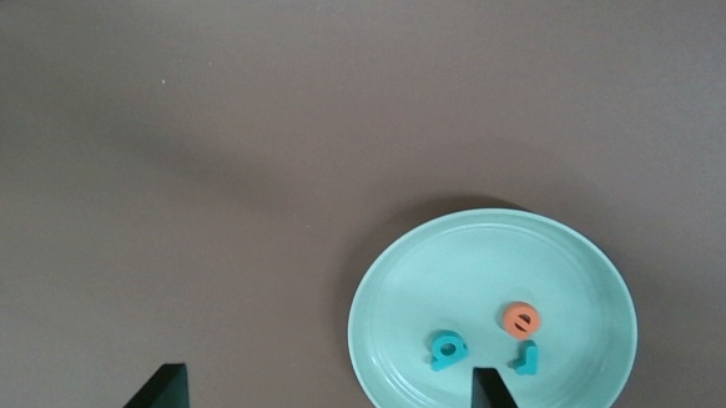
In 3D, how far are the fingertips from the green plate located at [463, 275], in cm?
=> approx. 20.1 cm
